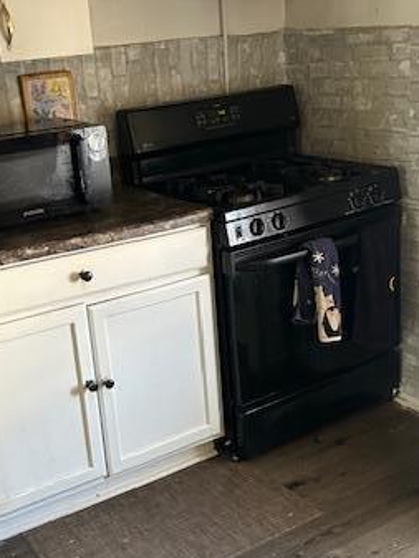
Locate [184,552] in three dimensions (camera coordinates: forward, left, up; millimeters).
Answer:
(2379, 74, -814)

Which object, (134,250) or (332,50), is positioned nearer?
(134,250)

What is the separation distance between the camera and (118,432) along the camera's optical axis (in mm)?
2576

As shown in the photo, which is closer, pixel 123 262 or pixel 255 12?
pixel 123 262

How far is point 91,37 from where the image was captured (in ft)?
9.09

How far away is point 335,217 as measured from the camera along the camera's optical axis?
2801 mm

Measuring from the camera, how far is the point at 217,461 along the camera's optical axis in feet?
9.37

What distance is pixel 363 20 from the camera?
2.98 metres

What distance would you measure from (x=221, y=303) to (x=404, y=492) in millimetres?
853

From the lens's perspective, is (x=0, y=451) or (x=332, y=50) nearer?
(x=0, y=451)

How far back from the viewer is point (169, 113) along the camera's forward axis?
305 cm

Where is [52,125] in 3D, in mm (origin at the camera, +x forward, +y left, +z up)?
(2693, 519, 507)

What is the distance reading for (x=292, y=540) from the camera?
7.88ft

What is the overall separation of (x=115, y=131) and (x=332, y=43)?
35.6 inches

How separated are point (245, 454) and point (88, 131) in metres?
1.22

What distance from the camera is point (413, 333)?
10.2 feet

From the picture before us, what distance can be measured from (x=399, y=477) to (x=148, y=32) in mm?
1843

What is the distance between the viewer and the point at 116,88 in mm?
3027

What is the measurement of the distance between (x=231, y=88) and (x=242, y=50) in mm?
157

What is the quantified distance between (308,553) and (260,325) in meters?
0.76

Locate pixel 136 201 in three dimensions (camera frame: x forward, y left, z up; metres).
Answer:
(2.75, 0.25, 0.26)
